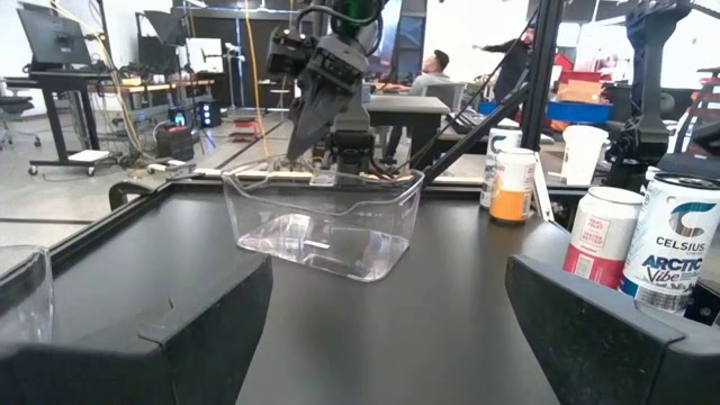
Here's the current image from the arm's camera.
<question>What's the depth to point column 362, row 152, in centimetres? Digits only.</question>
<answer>71.1</answer>
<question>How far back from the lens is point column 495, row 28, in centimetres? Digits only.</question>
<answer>366.9</answer>
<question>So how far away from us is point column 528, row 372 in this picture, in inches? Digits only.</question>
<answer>12.4</answer>
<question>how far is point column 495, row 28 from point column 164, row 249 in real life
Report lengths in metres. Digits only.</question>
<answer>4.008</answer>
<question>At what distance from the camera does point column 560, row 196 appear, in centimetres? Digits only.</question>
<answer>80.7</answer>
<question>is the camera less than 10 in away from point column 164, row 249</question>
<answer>no</answer>
